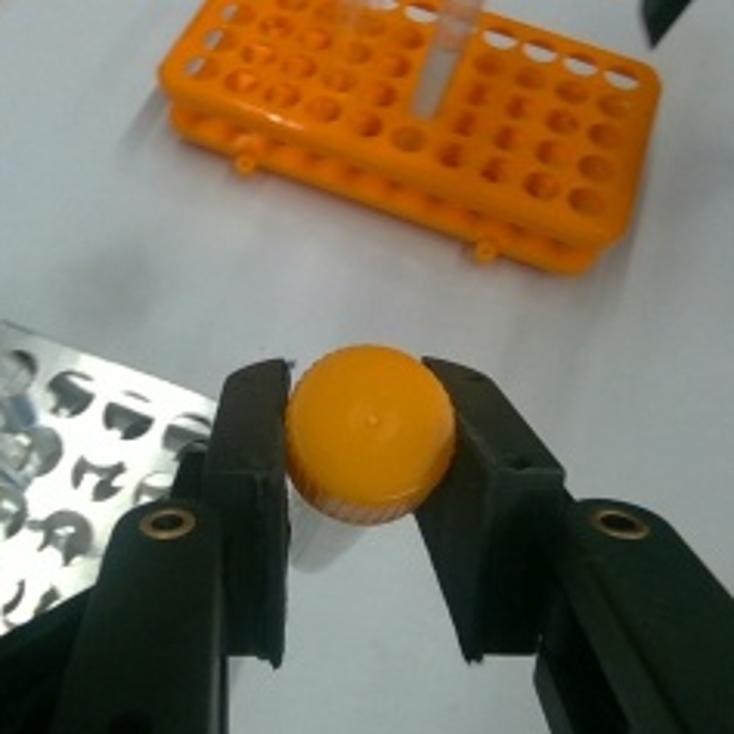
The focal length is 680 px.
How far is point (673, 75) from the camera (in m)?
0.415
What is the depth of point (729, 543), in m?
0.303
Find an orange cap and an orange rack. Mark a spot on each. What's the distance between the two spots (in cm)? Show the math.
Orange cap: at (370, 416), depth ≈ 8.8 cm
Orange rack: at (289, 72), depth ≈ 35.3 cm
Offset in the image plane ≈ 16.4 cm
Depth offset = 35.3 - 8.8 = 26.5 cm
Total distance = √(offset in the image plane² + depth offset²) = √(16.4² + 26.5²) = 31.2 cm
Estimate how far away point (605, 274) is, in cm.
35.8
